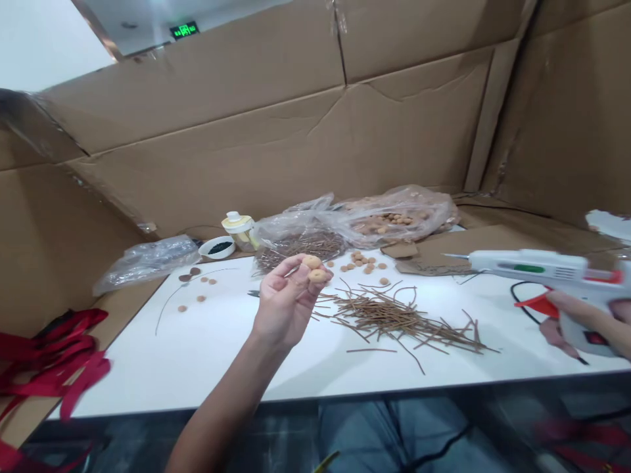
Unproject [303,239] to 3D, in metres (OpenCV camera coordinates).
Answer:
(-0.031, 0.012, 0.536)

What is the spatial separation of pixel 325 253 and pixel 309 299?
310mm

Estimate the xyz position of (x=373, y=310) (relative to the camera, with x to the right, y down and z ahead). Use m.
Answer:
(0.101, 0.176, 0.387)

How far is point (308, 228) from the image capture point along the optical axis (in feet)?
1.782

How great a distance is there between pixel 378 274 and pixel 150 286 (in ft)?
2.091

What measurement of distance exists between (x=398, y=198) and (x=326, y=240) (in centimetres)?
21.9

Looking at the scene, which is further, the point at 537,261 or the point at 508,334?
the point at 508,334

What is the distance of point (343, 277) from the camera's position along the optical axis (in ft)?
1.590

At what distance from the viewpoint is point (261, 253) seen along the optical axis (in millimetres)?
560

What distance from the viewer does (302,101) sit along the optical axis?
0.491m

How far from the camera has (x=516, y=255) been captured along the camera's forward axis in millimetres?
220

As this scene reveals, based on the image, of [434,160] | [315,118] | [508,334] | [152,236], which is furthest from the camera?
[152,236]

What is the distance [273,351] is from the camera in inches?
8.13

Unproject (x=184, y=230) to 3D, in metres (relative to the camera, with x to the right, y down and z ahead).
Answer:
(-0.491, -0.028, 0.761)

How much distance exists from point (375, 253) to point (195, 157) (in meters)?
0.656

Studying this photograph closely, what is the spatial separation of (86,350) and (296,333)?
54.4 cm

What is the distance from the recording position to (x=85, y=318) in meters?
0.493

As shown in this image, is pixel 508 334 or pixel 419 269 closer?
pixel 508 334

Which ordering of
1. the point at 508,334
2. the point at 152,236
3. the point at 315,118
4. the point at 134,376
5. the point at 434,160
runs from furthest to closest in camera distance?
the point at 152,236
the point at 434,160
the point at 315,118
the point at 134,376
the point at 508,334

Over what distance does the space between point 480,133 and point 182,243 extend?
0.983 meters

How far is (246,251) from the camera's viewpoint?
0.669 meters

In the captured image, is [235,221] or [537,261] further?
[235,221]

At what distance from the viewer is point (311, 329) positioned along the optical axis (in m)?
0.387
